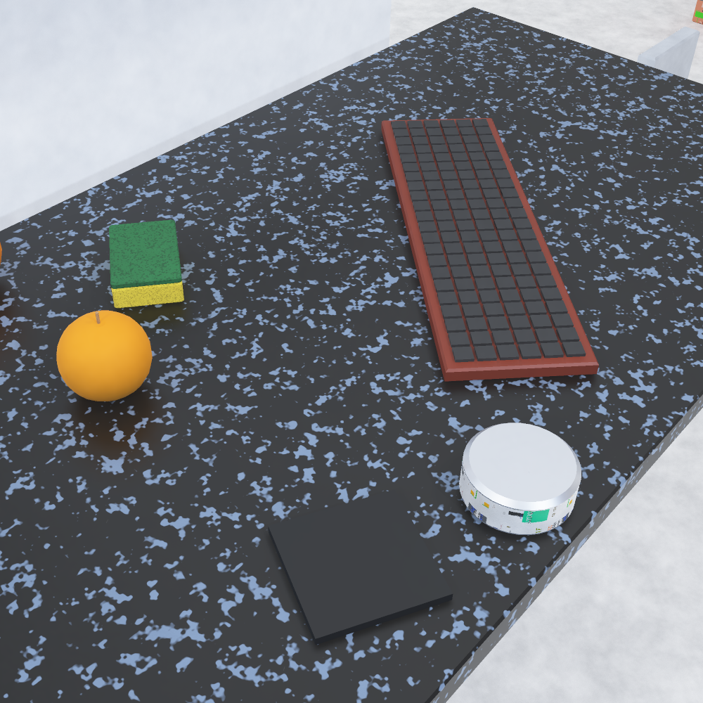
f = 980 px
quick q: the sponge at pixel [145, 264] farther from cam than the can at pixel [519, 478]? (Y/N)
Y
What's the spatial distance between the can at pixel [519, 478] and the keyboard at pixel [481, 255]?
Approx. 29.7 cm
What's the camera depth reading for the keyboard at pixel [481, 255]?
Approx. 92.8 cm
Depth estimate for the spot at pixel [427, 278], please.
Approx. 90.3 cm
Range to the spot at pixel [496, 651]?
Approx. 155.4 cm
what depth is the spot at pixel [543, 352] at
Approx. 82.6 cm
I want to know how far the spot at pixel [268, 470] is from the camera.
Approx. 73.8 cm
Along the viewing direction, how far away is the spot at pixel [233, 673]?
Approx. 60.9 cm
